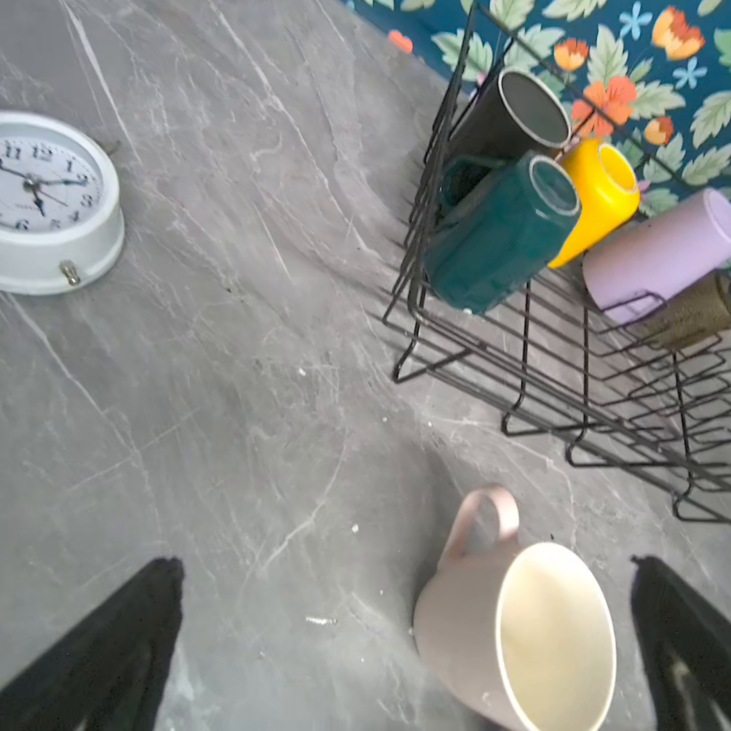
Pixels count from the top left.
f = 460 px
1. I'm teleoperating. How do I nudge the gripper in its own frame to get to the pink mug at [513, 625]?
68mm to the right, then 206mm down, then 120mm forward
